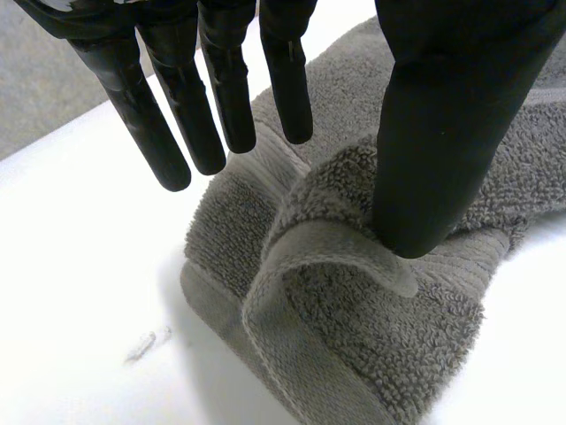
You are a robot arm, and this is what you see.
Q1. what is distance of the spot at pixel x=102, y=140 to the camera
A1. 51.8 cm or so.

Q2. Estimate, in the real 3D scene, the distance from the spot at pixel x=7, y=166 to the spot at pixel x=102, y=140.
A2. Best guess: 17.2 cm.

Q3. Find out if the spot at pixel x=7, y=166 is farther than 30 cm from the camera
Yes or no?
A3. yes

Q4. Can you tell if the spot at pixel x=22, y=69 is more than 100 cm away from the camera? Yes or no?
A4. no

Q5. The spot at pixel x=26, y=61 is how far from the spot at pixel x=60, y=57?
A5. That's roughly 4.8 cm.

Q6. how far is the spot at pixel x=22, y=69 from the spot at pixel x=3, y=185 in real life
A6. They're about 19.0 cm apart.

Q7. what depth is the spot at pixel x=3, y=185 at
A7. It's about 50.5 cm away.

